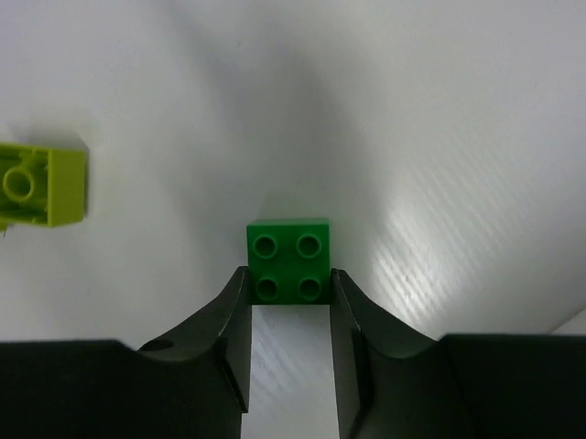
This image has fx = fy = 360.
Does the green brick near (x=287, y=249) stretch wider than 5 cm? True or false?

False.

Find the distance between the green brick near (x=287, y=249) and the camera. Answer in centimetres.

Approx. 13.5 cm.

